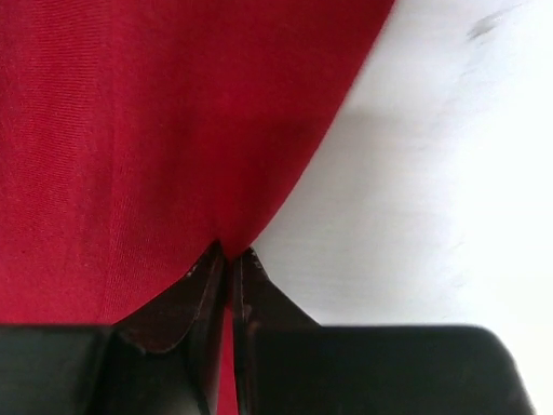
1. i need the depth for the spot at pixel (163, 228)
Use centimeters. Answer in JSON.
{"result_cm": 14.7}
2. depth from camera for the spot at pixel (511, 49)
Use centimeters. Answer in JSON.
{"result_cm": 9.7}
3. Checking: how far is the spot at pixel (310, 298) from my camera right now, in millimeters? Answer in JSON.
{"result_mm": 153}
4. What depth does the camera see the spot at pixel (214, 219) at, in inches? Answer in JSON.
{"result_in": 5.7}
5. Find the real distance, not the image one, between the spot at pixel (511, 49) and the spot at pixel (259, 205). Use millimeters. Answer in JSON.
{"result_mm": 81}
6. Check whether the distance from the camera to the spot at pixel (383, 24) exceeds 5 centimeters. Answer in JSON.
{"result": true}
